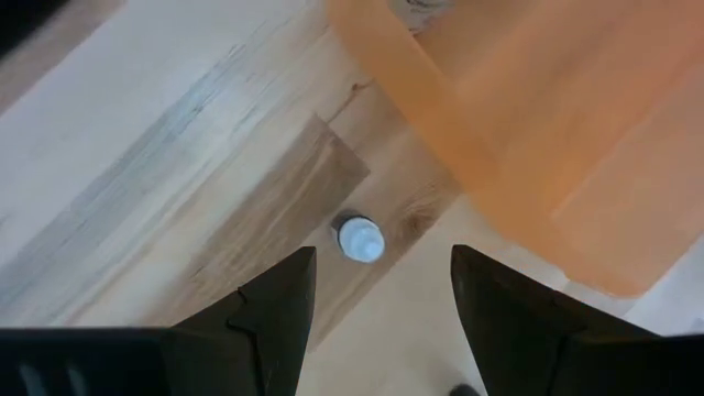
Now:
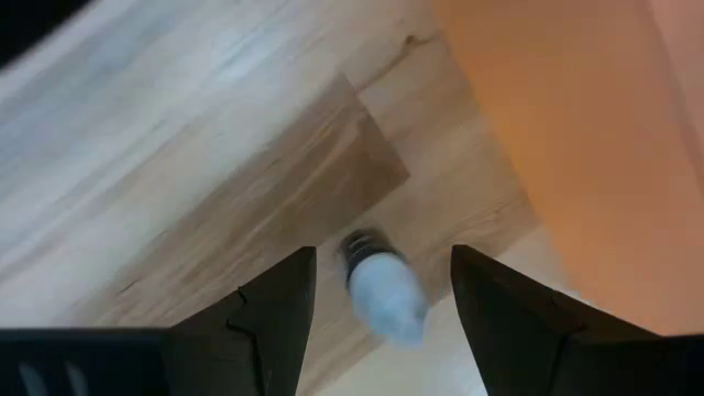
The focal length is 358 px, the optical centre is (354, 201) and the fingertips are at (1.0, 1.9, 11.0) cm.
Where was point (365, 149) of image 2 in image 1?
[338, 158]
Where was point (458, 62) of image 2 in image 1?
[388, 95]
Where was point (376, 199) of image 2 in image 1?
[351, 189]
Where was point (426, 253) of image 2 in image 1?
[390, 220]
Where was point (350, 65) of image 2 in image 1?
[320, 107]
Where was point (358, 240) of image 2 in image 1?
[343, 218]
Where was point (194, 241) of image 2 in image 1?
[235, 235]
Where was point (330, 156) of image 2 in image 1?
[316, 167]
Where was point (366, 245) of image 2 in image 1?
[349, 220]
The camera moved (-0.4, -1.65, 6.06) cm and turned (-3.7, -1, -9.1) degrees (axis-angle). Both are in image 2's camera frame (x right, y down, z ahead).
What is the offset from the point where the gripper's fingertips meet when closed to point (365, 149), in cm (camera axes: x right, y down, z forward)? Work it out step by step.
Same point in image 1: (338, 158)
Lens distortion: small
With the camera's turn undone = (338, 158) rotated by (3.7, 1, 9.1) degrees = (353, 133)
Parallax in y = 133 - 149 = -16 px
Pixels from centre = 133 - 201 = -68 px
Depth = (focal length * move down - pixels from centre * move ahead) / parallax = (358 * (-1.65) - (-68) * 6.06) / (-16) = (-590.7 - (-412.08)) / (-16) = -178.62 / (-16) = 11.2 cm
Right of the camera = (x - centre x) * depth / focal length = (365 - 354) * 11.2 / 358 = 0.3 cm
Down from the camera = (y - centre y) * depth / focal length = (149 - 201) * 11.2 / 358 = -1.6 cm
Offset = (right, down, depth) - fingertips = (0.3, -1.6, 11.2) - (1.0, 1.9, 11.0) = (-0.7, -3.5, 0.2) cm
Between the fingers? no
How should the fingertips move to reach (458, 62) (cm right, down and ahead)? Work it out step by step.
Same point in image 1: (388, 95)
Lens distortion: small
With the camera's turn undone = (388, 95) rotated by (3.7, 1, 9.1) degrees = (414, 77)
Parallax in x = 414 - 458 = -44 px
Pixels from centre = 414 - 354 = 60 px
Depth = (focal length * move right - pixels from centre * move ahead) / parallax = (358 * (-0.4) - 60 * 6.06) / (-44) = (-143.2 - 363.6) / (-44) = -506.8 / (-44) = 11.5 cm
Right of the camera = (x - centre x) * depth / focal length = (458 - 354) * 11.5 / 358 = 3.3 cm
Down from the camera = (y - centre y) * depth / focal length = (62 - 201) * 11.5 / 358 = -4.5 cm
Offset = (right, down, depth) - fingertips = (3.3, -4.5, 11.5) - (1.0, 1.9, 11.0) = (2.3, -6.4, 0.5) cm
Between the fingers? no
